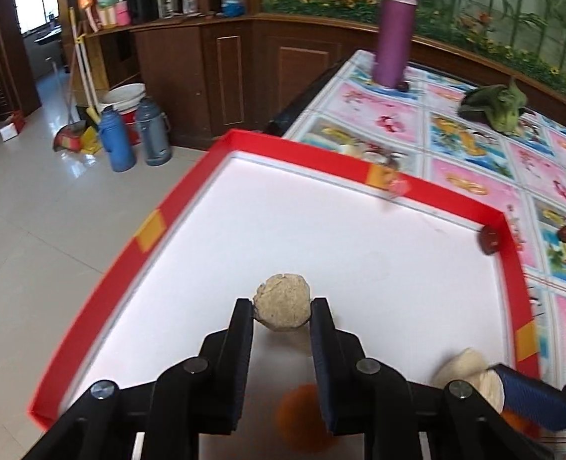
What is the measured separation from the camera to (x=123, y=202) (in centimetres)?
133.8

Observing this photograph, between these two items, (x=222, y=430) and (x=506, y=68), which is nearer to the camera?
(x=222, y=430)

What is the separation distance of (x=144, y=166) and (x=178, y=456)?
1.694 metres

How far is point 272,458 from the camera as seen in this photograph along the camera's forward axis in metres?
0.118

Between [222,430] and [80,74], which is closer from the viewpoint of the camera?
[222,430]

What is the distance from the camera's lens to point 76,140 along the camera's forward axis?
1.610 metres

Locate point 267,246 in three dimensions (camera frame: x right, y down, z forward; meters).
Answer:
(-0.011, 0.011, 0.209)

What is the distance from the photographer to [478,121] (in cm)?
41.5

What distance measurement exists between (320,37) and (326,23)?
3.01 inches

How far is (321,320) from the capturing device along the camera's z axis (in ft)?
0.334

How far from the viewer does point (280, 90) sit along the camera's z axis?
138.9 centimetres

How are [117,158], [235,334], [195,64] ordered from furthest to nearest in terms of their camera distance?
[117,158] → [195,64] → [235,334]

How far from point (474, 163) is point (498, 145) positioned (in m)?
0.107

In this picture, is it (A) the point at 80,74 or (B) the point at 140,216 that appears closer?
(B) the point at 140,216

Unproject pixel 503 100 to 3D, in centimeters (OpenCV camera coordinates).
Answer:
(33.9, -19.9, 34.9)

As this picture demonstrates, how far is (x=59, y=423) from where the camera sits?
0.156 ft

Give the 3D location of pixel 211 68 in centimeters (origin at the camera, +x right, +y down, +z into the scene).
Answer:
(-33.3, -76.0, 127.6)

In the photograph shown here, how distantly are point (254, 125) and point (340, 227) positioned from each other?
1.489 metres

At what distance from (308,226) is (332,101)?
0.784ft

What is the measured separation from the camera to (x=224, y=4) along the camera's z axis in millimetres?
1106

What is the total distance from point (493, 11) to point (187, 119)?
1.606 metres

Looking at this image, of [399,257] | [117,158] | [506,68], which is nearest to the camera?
[399,257]

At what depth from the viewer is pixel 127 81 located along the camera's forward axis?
163.6 cm
